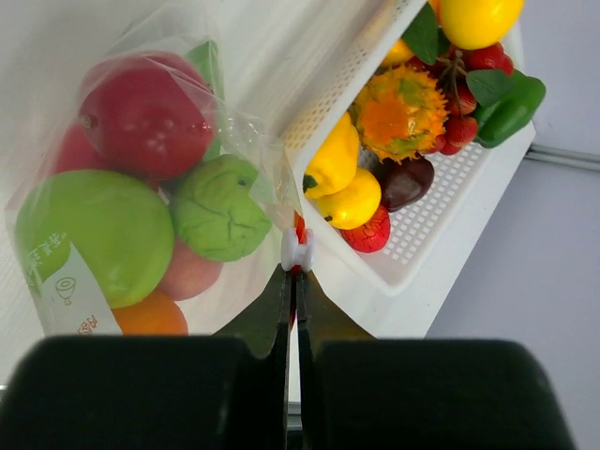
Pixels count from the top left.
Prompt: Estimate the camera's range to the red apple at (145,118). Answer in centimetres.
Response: approx. 22.0 centimetres

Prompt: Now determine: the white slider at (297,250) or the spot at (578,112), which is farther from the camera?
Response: the spot at (578,112)

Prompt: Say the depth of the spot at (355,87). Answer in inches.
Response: approx. 12.2 inches

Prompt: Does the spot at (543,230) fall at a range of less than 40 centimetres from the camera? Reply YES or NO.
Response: NO

